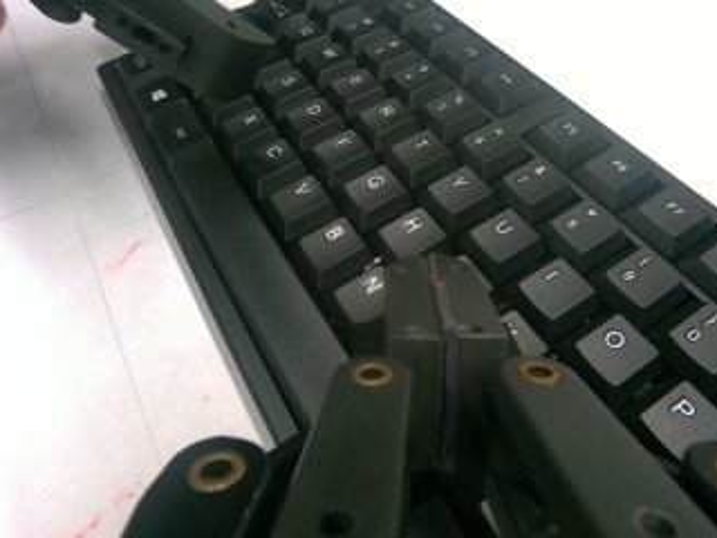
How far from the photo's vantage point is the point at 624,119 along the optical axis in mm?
173

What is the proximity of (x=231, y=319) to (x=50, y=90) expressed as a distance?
0.509 ft

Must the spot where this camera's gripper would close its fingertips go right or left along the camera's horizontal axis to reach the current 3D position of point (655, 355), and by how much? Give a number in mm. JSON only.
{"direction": "right", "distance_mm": 50}

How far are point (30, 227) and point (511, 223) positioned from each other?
0.16m

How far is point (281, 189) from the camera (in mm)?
144

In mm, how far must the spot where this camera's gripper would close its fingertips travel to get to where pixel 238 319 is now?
47

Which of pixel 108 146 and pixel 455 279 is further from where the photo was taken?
pixel 108 146

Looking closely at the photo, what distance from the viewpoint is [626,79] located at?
0.18 m

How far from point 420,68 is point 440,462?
0.13 meters

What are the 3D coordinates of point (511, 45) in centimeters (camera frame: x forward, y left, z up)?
(20.1, -6.5, 9.4)

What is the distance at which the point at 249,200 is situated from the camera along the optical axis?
0.15 m

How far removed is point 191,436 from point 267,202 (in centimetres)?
6.5

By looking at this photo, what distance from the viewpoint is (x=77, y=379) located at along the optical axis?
13.6 cm

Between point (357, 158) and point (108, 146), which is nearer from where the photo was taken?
point (357, 158)

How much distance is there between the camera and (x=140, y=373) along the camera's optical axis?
0.444ft

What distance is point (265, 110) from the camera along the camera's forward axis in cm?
16.8

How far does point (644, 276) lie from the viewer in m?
0.11

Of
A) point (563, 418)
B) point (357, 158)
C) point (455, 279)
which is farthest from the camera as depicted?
point (357, 158)

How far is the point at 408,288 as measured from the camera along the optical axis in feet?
0.30

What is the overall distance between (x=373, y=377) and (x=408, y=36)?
0.15 metres

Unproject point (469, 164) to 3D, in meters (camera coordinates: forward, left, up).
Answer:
(0.143, -0.033, 0.031)

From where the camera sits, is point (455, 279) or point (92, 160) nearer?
point (455, 279)

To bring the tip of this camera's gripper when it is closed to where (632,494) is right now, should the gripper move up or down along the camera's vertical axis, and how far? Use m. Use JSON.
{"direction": "down", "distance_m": 0.017}

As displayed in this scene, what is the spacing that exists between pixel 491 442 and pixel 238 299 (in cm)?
7.5

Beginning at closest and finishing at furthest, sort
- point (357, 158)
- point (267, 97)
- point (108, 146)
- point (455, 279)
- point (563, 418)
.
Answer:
point (563, 418), point (455, 279), point (357, 158), point (267, 97), point (108, 146)

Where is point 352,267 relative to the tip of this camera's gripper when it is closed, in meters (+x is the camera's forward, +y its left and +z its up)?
(0.014, 0.016, 0.007)

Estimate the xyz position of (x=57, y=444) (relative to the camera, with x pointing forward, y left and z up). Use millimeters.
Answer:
(126, 76, -45)
